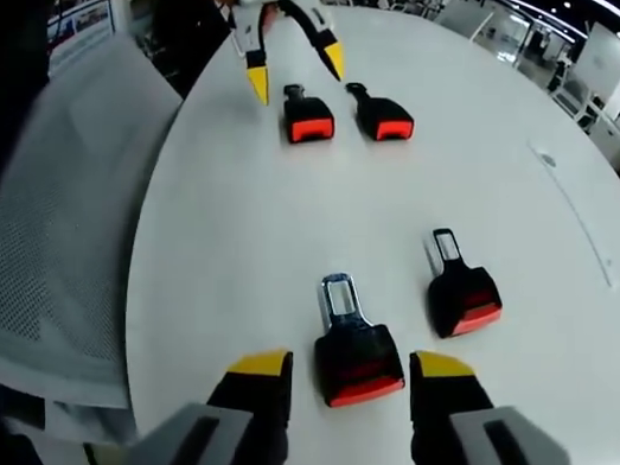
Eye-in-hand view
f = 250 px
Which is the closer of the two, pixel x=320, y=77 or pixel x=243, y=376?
pixel x=243, y=376
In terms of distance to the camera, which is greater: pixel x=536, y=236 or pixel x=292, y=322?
pixel x=536, y=236
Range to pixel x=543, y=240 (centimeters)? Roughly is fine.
20 cm
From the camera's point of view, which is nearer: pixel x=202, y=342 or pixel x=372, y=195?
pixel x=202, y=342
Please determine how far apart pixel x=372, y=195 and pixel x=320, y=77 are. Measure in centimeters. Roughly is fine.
27 cm
